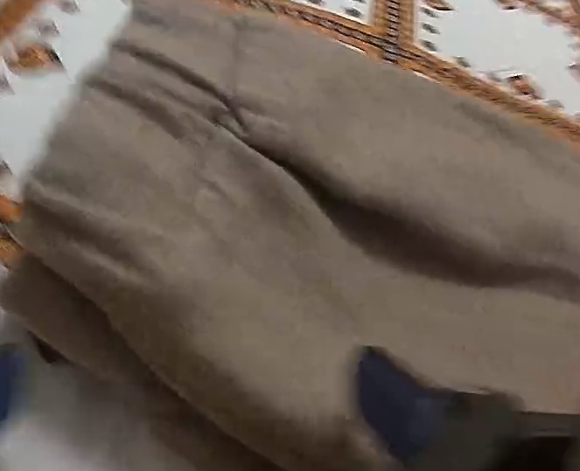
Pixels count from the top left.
Please identify which of the point at (47,180) and the folded brown pants at pixel (380,220) is nearest the camera. Return JSON. Answer: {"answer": "point at (47,180)"}
depth of the point at (420,10)
Measure in centimeters. Return JSON. Answer: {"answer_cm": 41.9}
How much distance separates the camera from the point at (24,79) (centimeters)? Return JSON. Answer: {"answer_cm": 26.5}
Let me know the depth of the point at (499,448). Measure in centimeters. Return JSON. Answer: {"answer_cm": 8.7}
So how far away from us is the point at (253,397) in this picture (centimeters)? Return JSON. Answer: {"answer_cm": 17.1}
